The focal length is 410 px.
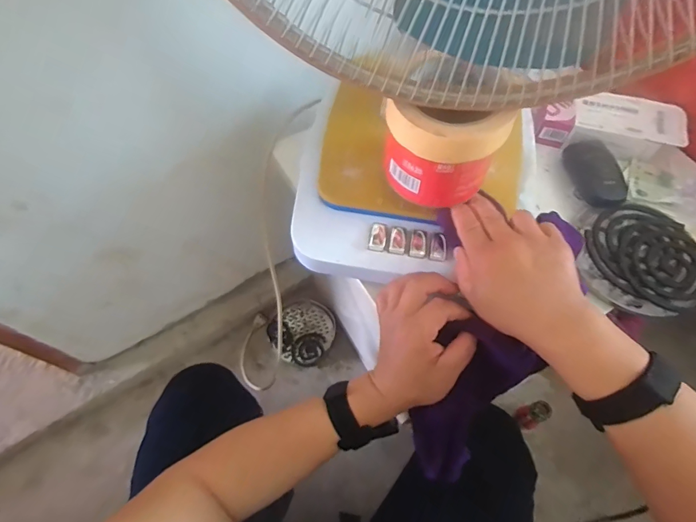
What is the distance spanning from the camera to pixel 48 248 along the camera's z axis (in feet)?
1.908

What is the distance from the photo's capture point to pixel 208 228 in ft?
2.400

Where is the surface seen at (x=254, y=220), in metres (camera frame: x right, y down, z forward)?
(-0.178, -0.077, 0.785)

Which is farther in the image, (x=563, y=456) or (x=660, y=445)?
(x=563, y=456)

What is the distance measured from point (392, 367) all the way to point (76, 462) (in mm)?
744

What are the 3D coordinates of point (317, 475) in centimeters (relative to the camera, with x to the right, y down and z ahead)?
(-5.7, 40.1, 76.6)

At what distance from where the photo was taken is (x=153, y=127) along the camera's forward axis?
0.572m

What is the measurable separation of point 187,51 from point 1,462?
789 mm

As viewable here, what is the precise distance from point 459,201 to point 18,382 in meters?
0.904

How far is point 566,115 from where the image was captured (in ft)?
1.688

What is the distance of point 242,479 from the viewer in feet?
1.209

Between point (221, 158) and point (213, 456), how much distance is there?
1.514 ft

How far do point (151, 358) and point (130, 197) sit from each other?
0.366 meters

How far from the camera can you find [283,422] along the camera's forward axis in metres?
0.395

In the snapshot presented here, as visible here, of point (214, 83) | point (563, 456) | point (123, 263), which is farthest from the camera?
point (563, 456)

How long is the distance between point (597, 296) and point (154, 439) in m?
0.593

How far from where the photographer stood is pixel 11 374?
80.9 cm

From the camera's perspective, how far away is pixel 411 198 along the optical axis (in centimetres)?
39.7

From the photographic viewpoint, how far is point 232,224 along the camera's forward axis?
0.758 metres

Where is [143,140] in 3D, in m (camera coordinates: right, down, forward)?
(-0.287, -0.169, 0.574)

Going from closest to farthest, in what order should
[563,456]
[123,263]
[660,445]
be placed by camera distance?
1. [660,445]
2. [123,263]
3. [563,456]

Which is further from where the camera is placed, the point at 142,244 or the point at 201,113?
the point at 142,244

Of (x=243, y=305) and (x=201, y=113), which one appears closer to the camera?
(x=201, y=113)
